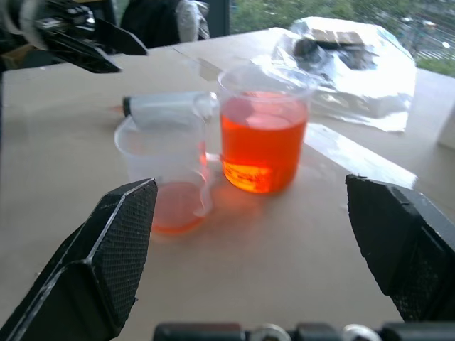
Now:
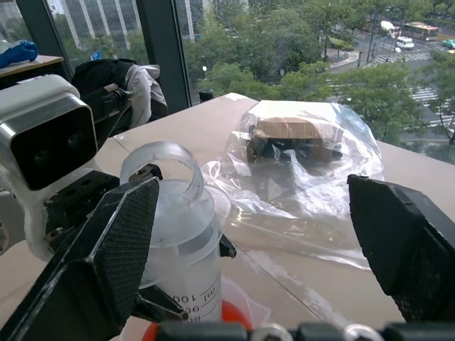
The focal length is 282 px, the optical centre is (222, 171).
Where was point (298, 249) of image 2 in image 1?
[332, 113]
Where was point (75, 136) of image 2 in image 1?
out of view
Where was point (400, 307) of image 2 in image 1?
on the gripper
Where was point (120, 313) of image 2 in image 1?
on the gripper
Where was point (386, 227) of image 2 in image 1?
on the gripper
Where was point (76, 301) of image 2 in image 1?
on the gripper
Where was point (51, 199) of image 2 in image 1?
out of view
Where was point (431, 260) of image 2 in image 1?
on the gripper
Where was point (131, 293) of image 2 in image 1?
on the gripper
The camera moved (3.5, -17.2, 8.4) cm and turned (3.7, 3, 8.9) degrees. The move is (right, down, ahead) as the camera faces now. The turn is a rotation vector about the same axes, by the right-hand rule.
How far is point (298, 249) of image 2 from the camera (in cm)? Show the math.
Match in image 1: (332, 113)
Lens distortion: small
With the camera's turn undone = (332, 113) rotated by (-3.7, -3, -8.9) degrees = (306, 118)
Shift in y = 118 − 249 = -131 px
Pixels from centre = 118 − 171 = -53 px
Depth = (focal length × move down − pixels from centre × move ahead) ÷ shift = (282 × (-17.2) − (-53) × 8.4) ÷ (-131) = (-4850.4 − (-445.2)) ÷ (-131) = -4405.2 ÷ (-131) = 33.6 cm
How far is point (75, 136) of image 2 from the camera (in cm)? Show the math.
Match in image 1: out of view, so can't triangulate
Estimated depth ≈ 14.2 cm
